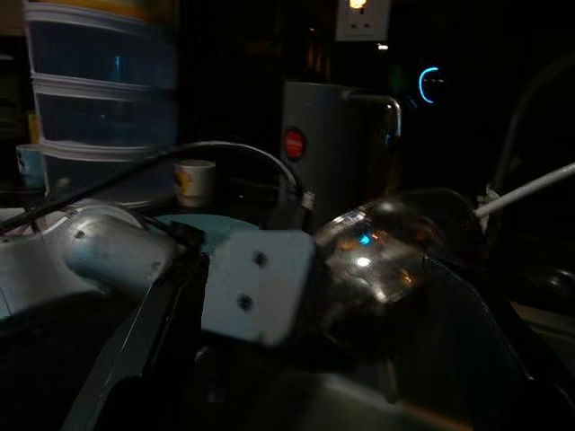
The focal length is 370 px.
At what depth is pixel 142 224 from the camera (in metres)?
0.23

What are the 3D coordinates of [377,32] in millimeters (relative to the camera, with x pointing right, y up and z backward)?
(135, 268, -542)

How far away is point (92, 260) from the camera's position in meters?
0.20

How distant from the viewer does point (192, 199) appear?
66.6 cm

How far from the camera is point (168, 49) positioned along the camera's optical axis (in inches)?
24.05

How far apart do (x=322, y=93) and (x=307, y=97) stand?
21 mm

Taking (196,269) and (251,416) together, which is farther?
(251,416)

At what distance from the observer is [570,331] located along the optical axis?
1.411ft

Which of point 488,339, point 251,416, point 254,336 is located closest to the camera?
point 488,339

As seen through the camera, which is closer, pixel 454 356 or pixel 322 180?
pixel 454 356

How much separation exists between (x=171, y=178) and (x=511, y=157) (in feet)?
1.78

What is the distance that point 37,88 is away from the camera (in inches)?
21.36

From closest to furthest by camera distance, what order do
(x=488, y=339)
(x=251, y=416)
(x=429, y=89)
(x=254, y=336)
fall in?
(x=488, y=339) < (x=254, y=336) < (x=251, y=416) < (x=429, y=89)

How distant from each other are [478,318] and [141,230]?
0.20 meters

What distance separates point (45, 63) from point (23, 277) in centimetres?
48.4

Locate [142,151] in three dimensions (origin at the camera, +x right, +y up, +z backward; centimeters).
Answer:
(-24.1, 9.9, -59.9)

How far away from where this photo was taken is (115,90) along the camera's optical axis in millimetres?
557

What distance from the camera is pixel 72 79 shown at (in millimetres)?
540

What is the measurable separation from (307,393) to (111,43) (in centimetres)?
59.8

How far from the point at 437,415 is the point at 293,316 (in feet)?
1.52

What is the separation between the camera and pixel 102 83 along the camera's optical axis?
0.55 meters

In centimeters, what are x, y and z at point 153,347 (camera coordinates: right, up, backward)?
(-2.6, -2.6, -6.9)

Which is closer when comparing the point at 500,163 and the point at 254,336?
the point at 254,336
